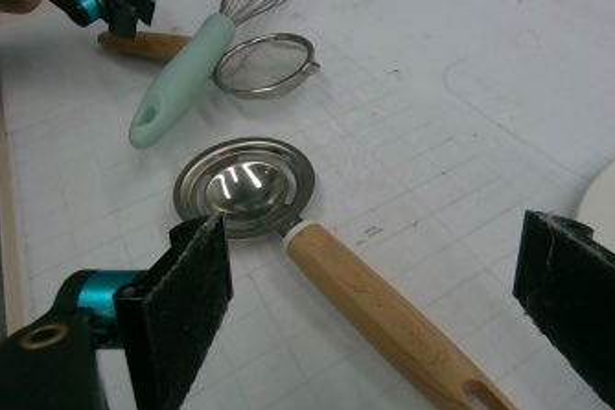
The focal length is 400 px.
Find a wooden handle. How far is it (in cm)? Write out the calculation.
Position in the image: (393, 324)
Endpoints: (390, 360), (429, 321)
Size in pixels = sqrt((429 - 390)^2 + (360 - 321)^2) = 55 px
True size ≈ 2.1 cm
Distance from the camera = focal length * true size / size in pixels = 400 * 2.1 / 55 = 15.3 cm
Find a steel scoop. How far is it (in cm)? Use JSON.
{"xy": [249, 179], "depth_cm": 21.8}
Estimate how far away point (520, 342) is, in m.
0.162
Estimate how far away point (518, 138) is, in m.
0.238
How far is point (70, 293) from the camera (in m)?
0.075
